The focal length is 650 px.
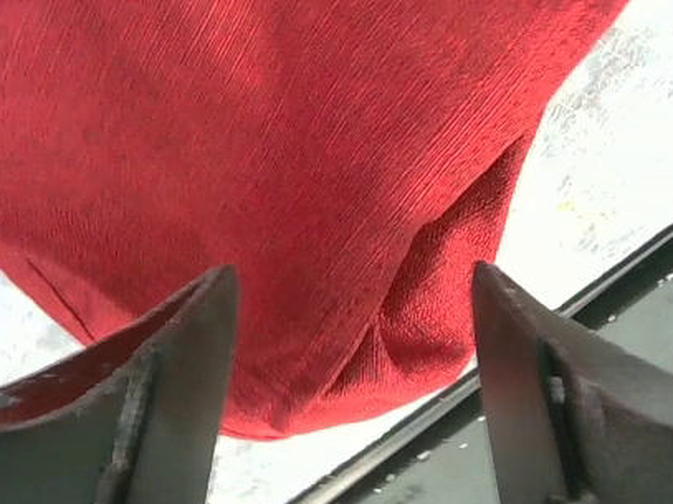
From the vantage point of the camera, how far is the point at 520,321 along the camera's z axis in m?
0.111

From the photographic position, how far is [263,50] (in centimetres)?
14.7

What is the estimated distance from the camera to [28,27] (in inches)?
5.87

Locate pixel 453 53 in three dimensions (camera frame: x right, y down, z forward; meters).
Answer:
(0.026, -0.044, 0.139)

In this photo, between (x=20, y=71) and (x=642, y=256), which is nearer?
(x=20, y=71)

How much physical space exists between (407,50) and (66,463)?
10.8cm

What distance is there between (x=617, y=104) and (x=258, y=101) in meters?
0.156

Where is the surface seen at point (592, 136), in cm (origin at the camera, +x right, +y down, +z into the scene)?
(9.9, -4.5, 24.4)

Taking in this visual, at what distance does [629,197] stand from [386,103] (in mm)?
160

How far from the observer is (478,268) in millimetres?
154

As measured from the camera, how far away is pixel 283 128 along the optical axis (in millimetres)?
153

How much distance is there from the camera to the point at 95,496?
7.3cm

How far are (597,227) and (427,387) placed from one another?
0.395 ft

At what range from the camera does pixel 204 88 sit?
0.496 ft

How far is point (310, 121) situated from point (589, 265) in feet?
0.549

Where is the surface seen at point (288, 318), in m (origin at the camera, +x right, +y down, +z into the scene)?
(-0.012, 0.016, 0.165)

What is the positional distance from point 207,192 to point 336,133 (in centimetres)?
3.8

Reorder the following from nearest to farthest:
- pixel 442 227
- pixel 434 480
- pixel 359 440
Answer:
pixel 442 227, pixel 359 440, pixel 434 480

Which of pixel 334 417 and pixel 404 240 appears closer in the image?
pixel 404 240

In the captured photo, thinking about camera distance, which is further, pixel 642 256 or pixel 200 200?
pixel 642 256

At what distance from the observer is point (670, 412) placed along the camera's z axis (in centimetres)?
7.4

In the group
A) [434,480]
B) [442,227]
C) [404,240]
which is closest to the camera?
[404,240]

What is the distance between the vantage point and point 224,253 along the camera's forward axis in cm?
16.7
